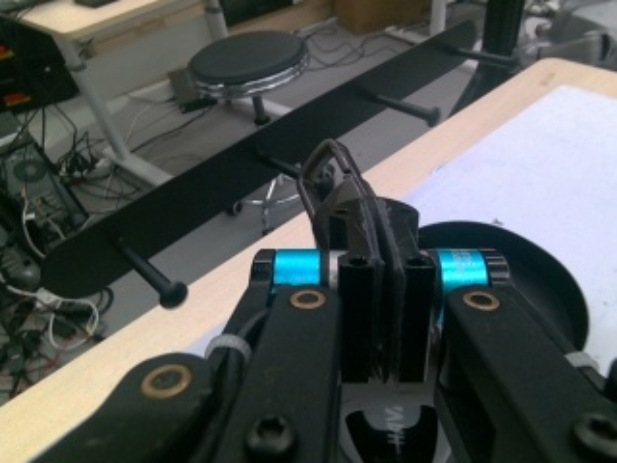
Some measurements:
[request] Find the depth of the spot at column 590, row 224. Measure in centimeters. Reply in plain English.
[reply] Seen from the camera, the spot at column 590, row 224 lies at a depth of 36 centimeters.
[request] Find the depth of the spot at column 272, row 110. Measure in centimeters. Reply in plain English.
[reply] Seen from the camera, the spot at column 272, row 110 lies at a depth of 172 centimeters.
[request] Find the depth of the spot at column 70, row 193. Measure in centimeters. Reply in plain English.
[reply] Seen from the camera, the spot at column 70, row 193 lies at a depth of 148 centimeters.
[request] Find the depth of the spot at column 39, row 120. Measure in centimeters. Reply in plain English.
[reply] Seen from the camera, the spot at column 39, row 120 lies at a depth of 212 centimeters.
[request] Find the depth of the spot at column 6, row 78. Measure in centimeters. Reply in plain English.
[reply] Seen from the camera, the spot at column 6, row 78 lies at a depth of 214 centimeters.
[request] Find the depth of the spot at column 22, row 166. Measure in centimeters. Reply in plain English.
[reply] Seen from the camera, the spot at column 22, row 166 lies at a depth of 134 centimeters.
